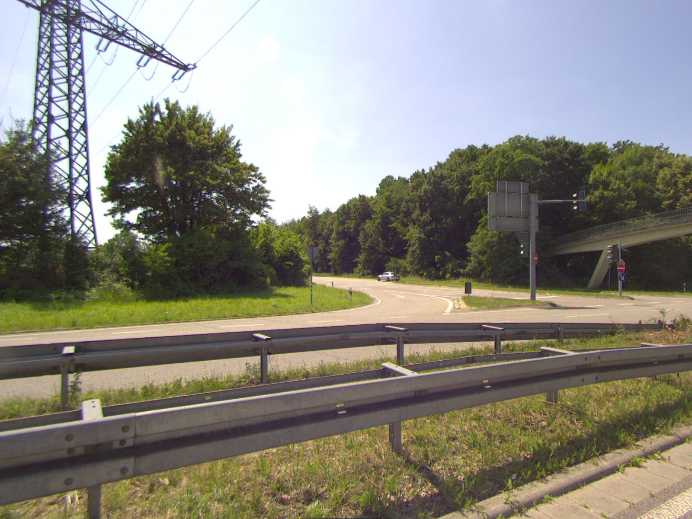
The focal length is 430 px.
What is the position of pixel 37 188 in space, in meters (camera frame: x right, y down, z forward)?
(-13.60, -3.00, 18.93)

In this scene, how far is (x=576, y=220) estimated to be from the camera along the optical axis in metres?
53.0

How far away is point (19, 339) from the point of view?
10.0 metres

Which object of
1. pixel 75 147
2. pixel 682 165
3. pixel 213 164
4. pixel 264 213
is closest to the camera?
pixel 213 164

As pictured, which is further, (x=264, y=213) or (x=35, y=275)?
(x=264, y=213)

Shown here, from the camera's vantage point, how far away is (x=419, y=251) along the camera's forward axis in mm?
69918

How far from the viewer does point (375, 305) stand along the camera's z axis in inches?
836

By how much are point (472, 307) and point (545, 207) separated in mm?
43887

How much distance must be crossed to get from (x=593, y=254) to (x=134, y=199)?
50252 millimetres

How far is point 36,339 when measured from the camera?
33.0 feet

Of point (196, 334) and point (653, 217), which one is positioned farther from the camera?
point (653, 217)

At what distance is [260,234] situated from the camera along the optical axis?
1338 inches

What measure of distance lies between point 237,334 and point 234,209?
1646cm

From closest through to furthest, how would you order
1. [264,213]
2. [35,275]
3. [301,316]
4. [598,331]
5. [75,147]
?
[598,331] < [301,316] < [35,275] < [75,147] < [264,213]

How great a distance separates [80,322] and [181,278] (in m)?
8.94

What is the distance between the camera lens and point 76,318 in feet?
43.9

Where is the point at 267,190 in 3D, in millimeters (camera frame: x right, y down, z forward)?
(-5263, -4499, 28816)

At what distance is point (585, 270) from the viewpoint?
54.7 m

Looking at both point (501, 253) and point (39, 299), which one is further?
point (501, 253)

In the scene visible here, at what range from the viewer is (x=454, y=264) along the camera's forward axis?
6212cm

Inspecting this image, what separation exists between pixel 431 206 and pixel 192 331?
5927 centimetres

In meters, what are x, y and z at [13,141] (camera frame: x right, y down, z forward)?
(-15.75, -5.37, 20.30)

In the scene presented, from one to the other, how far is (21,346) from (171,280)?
42.7 feet
